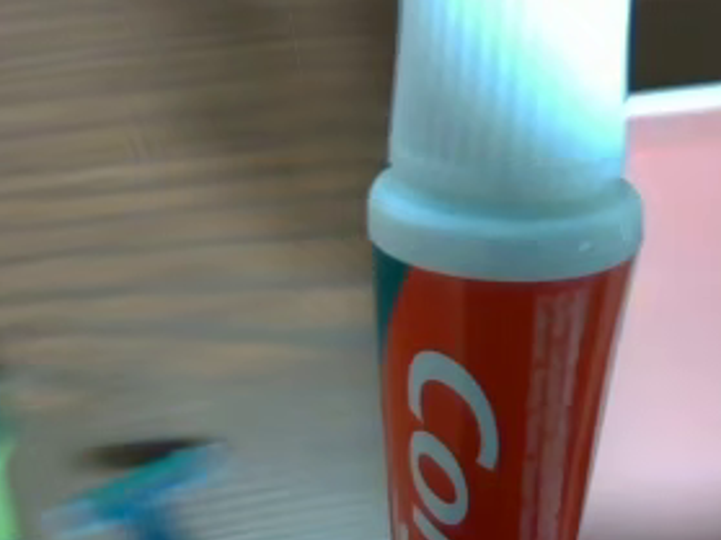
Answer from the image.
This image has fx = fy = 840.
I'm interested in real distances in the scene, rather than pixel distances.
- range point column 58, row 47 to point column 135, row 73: 2.4 cm
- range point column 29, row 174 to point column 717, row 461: 24.6 cm
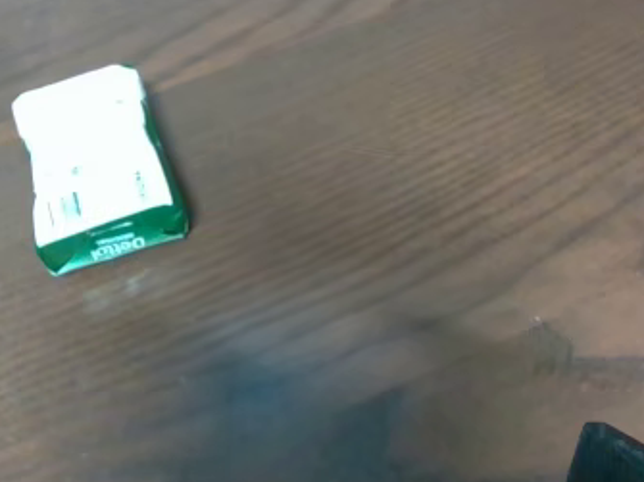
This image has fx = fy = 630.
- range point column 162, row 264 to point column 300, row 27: 15.2 cm
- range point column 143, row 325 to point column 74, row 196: 5.6 cm
